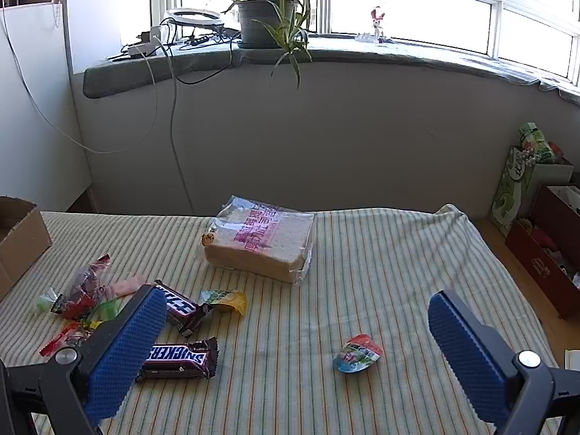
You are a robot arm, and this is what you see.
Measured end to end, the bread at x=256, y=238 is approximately 4.3in.
